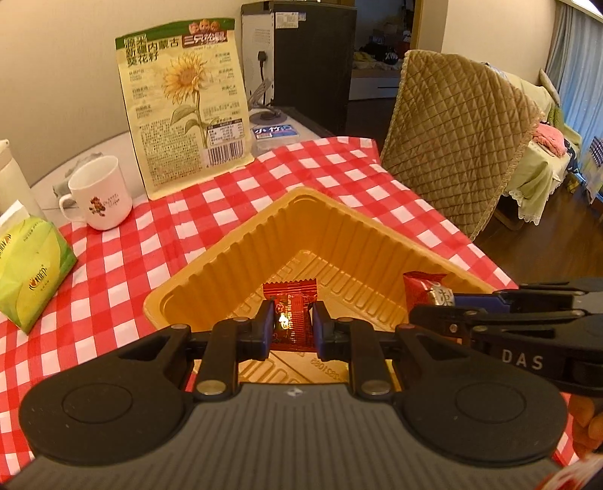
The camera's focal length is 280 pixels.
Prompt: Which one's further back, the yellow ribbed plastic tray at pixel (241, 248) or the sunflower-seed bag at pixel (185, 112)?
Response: the sunflower-seed bag

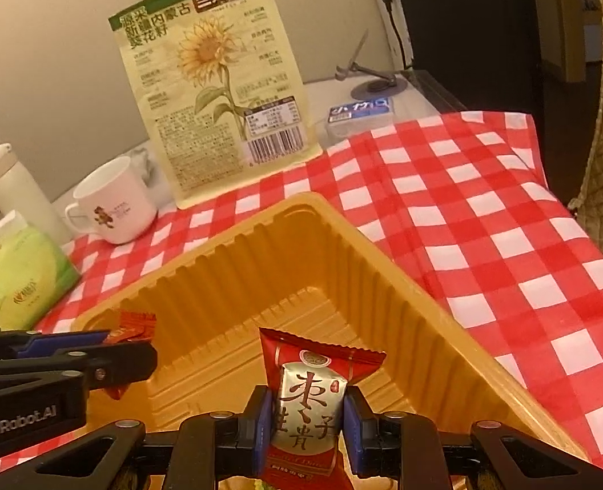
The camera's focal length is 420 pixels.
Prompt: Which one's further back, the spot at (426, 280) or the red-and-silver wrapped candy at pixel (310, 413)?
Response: the spot at (426, 280)

